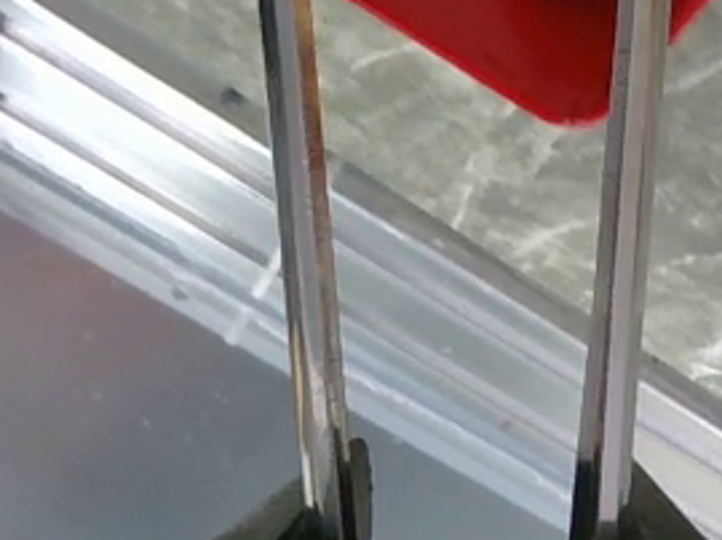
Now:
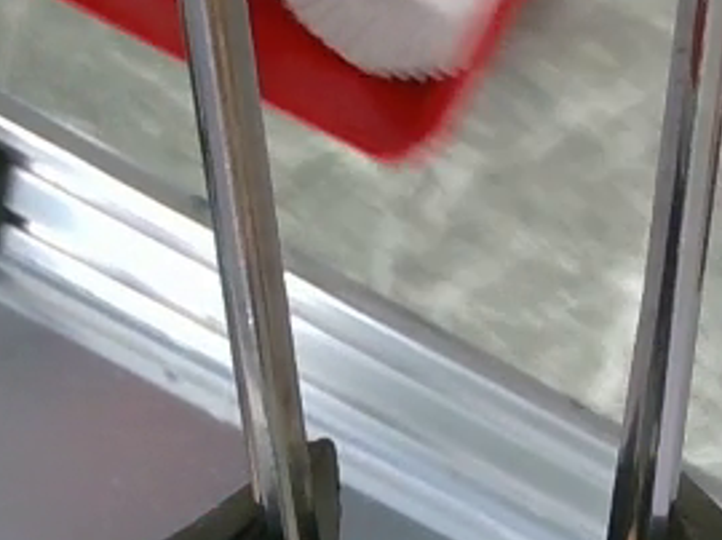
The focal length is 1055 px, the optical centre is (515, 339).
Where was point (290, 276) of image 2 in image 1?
[335, 201]
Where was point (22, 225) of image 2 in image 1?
out of view
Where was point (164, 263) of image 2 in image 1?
[179, 164]
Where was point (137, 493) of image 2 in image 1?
[123, 409]
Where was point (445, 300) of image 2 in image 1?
[533, 244]
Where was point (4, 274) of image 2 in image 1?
out of view
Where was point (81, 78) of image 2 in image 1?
out of view
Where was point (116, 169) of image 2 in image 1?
[126, 46]
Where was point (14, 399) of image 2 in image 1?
out of view
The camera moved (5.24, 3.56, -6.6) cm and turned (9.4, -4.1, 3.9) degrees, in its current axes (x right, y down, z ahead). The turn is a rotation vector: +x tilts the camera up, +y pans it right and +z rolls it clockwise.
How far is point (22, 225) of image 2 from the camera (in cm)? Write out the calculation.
In image 1: out of view, so can't triangulate
Depth ≈ 40.9 cm
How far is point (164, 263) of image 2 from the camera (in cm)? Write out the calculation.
In image 1: (179, 164)
Lens distortion: small
With the camera's turn undone = (179, 164) rotated by (-9.4, 4.1, -3.9) degrees = (259, 360)
Disparity in y = 360 - 263 = 97 px
Pixels from centre = 360 - 339 = 21 px
Depth = (focal length × move down - pixels from centre × move ahead) / disparity = (1055 × 3.56 - 21 × (-6.6)) / 97 = (3755.8 - (-138.6)) / 97 = 3894.4 / 97 = 40.1 cm
